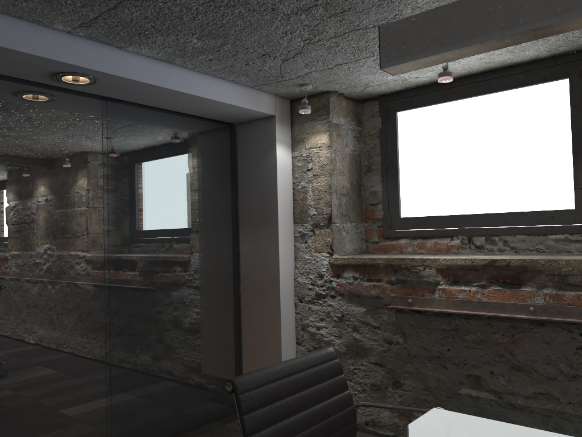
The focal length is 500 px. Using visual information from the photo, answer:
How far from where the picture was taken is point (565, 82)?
2.74 metres

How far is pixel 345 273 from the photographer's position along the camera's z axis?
10.3 feet

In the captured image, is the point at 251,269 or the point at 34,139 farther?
the point at 251,269

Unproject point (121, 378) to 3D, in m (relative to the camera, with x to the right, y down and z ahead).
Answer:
(-0.95, 0.90, 2.83)

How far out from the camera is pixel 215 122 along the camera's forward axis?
136 inches

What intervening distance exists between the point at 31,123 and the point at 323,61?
5.05ft

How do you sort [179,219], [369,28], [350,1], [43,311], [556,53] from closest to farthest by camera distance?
[350,1] < [369,28] < [43,311] < [556,53] < [179,219]

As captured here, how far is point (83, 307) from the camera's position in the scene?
2700mm

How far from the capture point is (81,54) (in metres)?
2.32

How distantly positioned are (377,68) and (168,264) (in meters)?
1.70

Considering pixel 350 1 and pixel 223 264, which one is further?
pixel 223 264

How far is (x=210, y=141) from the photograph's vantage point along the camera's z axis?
11.2ft

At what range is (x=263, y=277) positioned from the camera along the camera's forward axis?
134 inches

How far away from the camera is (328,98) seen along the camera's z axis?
3.28 m

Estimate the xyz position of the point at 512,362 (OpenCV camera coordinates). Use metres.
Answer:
(1.11, 0.72, 2.52)

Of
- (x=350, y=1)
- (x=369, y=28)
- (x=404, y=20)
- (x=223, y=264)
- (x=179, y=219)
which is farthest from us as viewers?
(x=223, y=264)

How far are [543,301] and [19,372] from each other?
8.35ft

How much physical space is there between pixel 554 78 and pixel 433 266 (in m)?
1.22

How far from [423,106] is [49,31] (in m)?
2.18

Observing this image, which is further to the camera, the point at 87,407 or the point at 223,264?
the point at 223,264

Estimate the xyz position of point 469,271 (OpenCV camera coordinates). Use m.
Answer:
(0.94, 0.28, 2.66)

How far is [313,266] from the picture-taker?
3.33 meters

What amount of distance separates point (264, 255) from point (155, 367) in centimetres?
98
